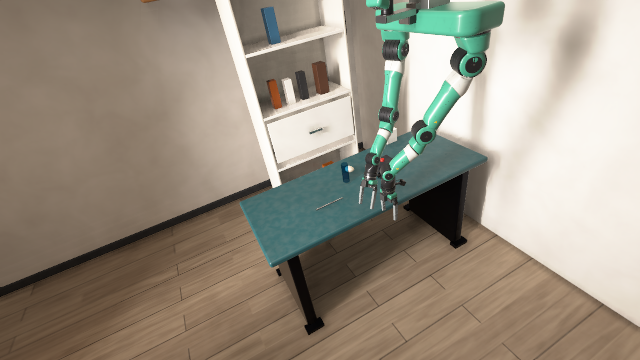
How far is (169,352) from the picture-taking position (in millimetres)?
2017

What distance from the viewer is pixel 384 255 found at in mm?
2383

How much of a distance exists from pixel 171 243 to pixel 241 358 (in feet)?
4.731

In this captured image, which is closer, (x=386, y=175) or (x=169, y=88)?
(x=386, y=175)

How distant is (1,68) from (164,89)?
97.3cm

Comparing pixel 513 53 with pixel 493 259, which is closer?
pixel 513 53

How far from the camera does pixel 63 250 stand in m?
2.755

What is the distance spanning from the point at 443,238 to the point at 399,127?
1.114 metres

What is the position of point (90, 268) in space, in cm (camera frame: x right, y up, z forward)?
(-207.9, -80.2, 280.3)

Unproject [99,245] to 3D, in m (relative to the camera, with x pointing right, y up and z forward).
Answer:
(-2.052, -0.610, 2.879)

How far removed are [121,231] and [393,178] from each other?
2718mm

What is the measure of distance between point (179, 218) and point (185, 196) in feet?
0.810

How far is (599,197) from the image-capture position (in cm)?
161.4

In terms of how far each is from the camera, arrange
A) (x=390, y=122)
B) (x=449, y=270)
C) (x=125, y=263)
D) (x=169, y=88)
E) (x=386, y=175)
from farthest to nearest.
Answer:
(x=125, y=263) → (x=169, y=88) → (x=449, y=270) → (x=390, y=122) → (x=386, y=175)

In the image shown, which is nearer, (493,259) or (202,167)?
(493,259)

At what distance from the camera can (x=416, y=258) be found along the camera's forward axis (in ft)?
7.583

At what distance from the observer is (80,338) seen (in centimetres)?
221.3

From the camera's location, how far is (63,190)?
2546mm

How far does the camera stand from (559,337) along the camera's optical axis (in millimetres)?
1717

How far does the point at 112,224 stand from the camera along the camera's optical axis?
284.7 cm

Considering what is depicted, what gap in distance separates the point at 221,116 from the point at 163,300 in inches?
63.47

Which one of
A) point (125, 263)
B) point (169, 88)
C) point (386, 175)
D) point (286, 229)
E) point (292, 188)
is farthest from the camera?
point (125, 263)

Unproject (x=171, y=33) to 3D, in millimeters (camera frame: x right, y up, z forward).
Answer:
(-1152, 1137, 2401)
